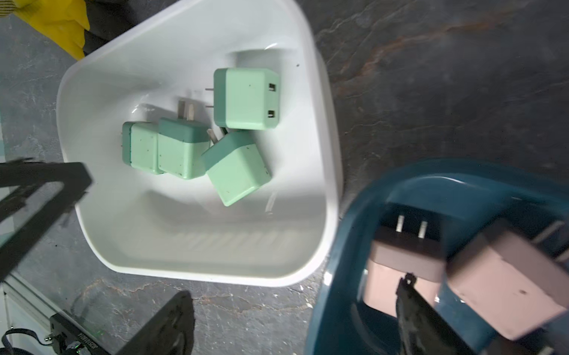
> Of the two, the point at x=78, y=301 and the point at x=371, y=347, which one is farther back?
point at x=78, y=301
> From the camera's viewpoint, is the point at x=35, y=142 closer in than the point at x=252, y=115? Answer yes or no.
no
> Report the point-to-point distance between the point at x=398, y=346 and the point at x=371, y=347. Measure in centimetres. Digits only.
1.9
> Say how far the point at x=370, y=69 is from the point at x=35, y=142. Measure in centimetres. Digits only.
48.1
> What's the depth of the point at x=296, y=119 in this frame? Measure in centimetres. Digits only.
19.6
> How far away does the point at x=370, y=69 sit from the point where this was shot? Measure in centimetres. Digits only.
16.8
> The point at x=398, y=346 is how far from the camera? Measure in centimetres. Digits only.
18.9
> how far the point at x=78, y=301 from the point at x=252, y=115
Measure in centimetres. Digits only.
42.8
